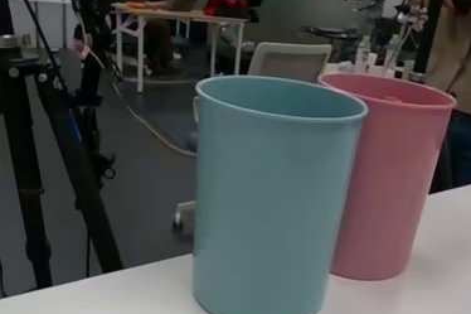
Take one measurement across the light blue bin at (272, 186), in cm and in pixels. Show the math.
Actual size ≈ 13.1 cm
Edge pixels: (196, 201), (342, 203)
Size in pixels = √((342 − 196)² + (203 − 201)²) = 146 px
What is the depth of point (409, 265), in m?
0.63
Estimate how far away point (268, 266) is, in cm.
43.6
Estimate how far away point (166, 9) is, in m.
4.11
